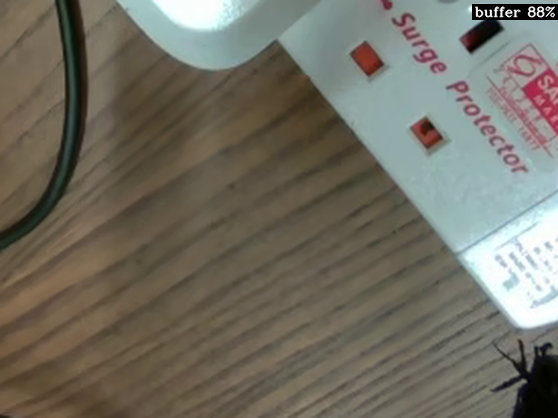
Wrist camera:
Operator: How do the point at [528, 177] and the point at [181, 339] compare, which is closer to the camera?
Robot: The point at [528, 177]
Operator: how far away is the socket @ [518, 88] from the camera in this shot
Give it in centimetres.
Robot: 15.0 centimeters
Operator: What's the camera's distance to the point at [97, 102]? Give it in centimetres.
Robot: 18.0 centimeters
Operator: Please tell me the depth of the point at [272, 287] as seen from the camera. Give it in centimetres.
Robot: 20.1 centimeters
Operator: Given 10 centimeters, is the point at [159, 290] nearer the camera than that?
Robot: No
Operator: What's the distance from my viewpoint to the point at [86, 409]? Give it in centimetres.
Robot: 22.2 centimeters
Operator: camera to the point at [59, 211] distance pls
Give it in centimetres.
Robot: 19.4 centimeters
